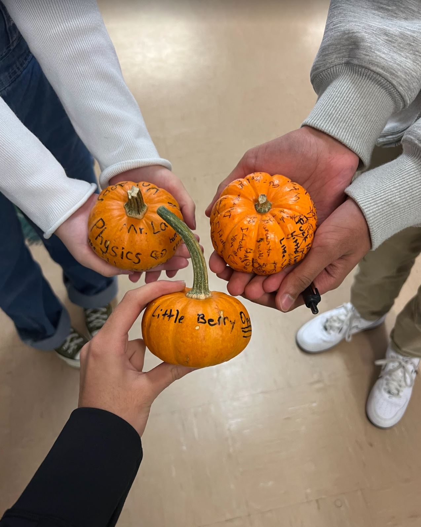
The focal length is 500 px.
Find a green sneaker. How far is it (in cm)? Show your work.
Position in the image: (71, 348)
Edge pixels: (68, 363), (76, 330)
Size in pixels = sqrt((76 - 68)**2 + (363 - 330)**2) = 34 px
Actual size ~ 9.6 cm
Depth = focal length * actual size / size in pixels = 500 * 9.6 / 34 = 141.2 cm
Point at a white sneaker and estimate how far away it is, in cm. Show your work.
Position in the image: (332, 328)
Edge pixels: (296, 342), (385, 316)
Size in pixels = sqrt((385 - 296)**2 + (342 - 316)**2) = 93 px
Actual size ~ 26.1 cm
Depth = focal length * actual size / size in pixels = 500 * 26.1 / 93 = 140.3 cm
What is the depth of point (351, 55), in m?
1.00
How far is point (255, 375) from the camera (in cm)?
138.4
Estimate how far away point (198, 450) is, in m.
1.28
